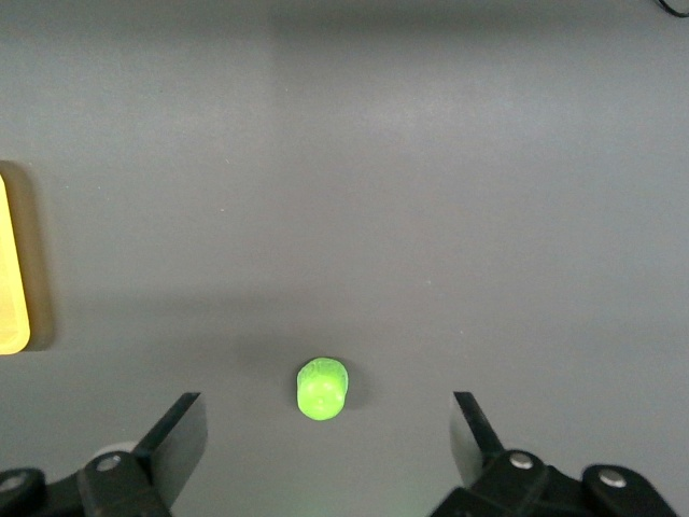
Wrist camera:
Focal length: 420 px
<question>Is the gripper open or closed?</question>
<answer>Open</answer>
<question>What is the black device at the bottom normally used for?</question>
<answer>It is a gripper, used for grasping and holding objects.</answer>
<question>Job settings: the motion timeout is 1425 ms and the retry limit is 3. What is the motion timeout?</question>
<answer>The motion timeout is 1425 ms.</answer>
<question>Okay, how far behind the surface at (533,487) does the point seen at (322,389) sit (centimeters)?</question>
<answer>44.2 cm</answer>
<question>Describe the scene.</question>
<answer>A small, shiny bright green object rests on a plain grey surface. Part of a yellow object shows at the left edge, and a bit of something black and thin is in the top right corner. Two black gripper fingers with metal screws reach in from the bottom.</answer>
